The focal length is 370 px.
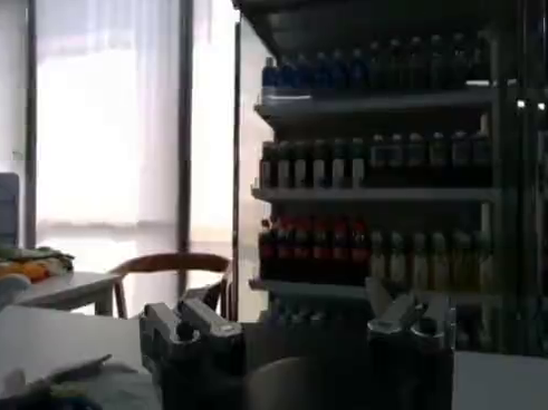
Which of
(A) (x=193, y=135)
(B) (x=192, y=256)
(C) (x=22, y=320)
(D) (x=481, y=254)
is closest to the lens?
(C) (x=22, y=320)

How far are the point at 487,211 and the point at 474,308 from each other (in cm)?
41.3

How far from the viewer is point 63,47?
2566 millimetres

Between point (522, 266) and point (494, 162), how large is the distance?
369 millimetres

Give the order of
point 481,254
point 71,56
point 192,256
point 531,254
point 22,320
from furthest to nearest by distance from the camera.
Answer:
point 71,56
point 192,256
point 481,254
point 531,254
point 22,320

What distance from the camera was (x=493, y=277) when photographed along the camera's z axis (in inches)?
48.16

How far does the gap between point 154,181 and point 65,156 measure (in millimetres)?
730

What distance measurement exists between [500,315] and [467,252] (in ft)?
0.807

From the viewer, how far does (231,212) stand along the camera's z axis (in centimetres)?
217.5

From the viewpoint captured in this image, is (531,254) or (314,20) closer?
(531,254)

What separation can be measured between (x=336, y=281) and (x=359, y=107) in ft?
2.159

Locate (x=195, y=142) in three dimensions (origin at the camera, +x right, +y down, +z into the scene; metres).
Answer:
(-0.471, -0.379, 2.258)

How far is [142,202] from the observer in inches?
93.15

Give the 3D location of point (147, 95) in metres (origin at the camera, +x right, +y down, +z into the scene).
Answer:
(-0.795, -0.692, 2.365)

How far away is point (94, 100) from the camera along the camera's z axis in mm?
2484

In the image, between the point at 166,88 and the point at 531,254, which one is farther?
the point at 166,88

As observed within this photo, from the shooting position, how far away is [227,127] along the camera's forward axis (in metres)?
2.201

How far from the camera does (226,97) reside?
220.7 cm

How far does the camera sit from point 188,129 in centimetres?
227.5

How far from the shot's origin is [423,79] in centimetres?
136.1

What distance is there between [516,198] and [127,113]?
2.197m

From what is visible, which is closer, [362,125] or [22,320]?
[22,320]

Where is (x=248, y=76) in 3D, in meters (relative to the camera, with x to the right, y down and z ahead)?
(-0.099, -0.501, 1.455)
